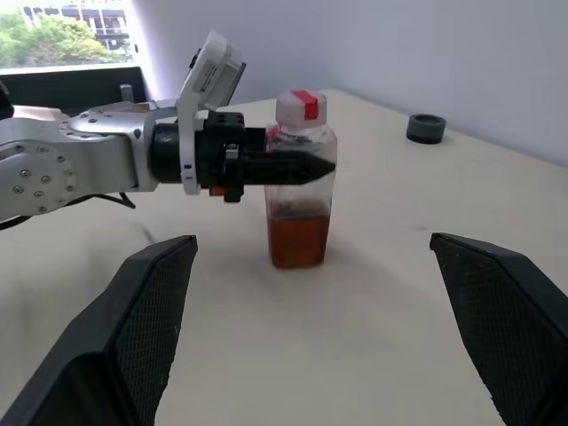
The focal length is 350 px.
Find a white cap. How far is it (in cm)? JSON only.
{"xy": [300, 108], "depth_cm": 27.0}
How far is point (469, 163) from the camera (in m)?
0.56
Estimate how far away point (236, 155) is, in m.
0.26
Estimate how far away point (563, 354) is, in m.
0.06
